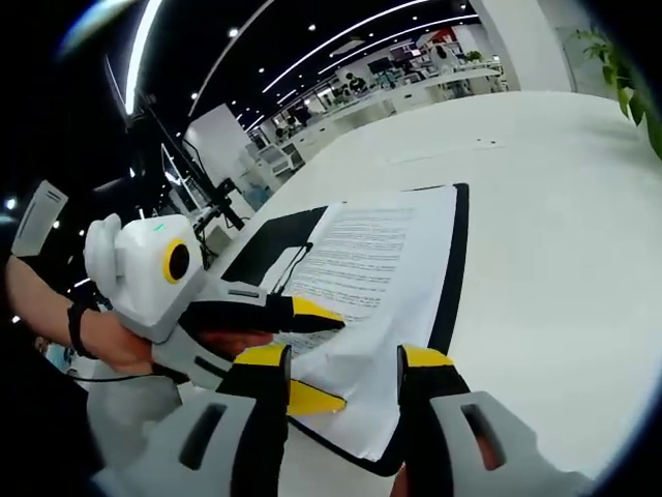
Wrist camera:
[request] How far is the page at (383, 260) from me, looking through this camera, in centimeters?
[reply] Close to 22.1 centimeters.
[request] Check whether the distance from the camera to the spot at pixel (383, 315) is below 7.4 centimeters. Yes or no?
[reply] No
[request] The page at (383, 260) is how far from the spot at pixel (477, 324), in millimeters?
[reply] Somewhere around 115 millimeters.
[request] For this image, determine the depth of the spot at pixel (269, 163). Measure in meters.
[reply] Somewhere near 3.166 meters.
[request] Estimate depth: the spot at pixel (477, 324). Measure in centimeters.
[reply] It's 13.2 centimeters away.
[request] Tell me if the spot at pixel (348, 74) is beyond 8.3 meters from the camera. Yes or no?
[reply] No
